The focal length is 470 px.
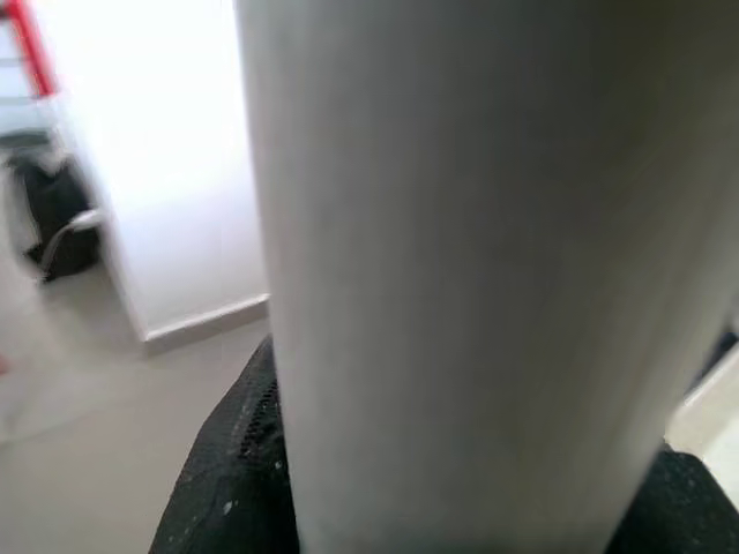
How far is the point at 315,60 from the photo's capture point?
0.040 metres

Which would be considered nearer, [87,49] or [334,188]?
[334,188]

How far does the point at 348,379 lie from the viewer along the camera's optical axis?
0.050 m

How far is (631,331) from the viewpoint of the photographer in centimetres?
4.5

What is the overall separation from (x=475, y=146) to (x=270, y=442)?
46 millimetres

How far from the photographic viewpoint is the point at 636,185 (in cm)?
3.9

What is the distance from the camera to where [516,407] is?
48 millimetres

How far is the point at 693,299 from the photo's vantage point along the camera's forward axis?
0.046 meters

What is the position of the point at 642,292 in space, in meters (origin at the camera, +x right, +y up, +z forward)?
(0.026, -0.001, 0.043)

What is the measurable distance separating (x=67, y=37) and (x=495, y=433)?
1045mm

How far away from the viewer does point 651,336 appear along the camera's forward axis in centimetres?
4.6

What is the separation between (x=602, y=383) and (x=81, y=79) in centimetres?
105.1

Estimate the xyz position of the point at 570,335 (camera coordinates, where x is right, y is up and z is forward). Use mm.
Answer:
(19, -6, 44)

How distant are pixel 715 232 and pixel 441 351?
1.09 inches

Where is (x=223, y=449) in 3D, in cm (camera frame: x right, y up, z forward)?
(-2.0, -2.3, 6.2)

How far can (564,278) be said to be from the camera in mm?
42

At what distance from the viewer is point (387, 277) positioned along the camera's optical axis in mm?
44

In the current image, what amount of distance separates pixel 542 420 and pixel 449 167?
2.8 cm

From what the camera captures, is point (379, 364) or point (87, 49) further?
point (87, 49)

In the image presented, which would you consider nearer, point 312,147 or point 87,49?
point 312,147
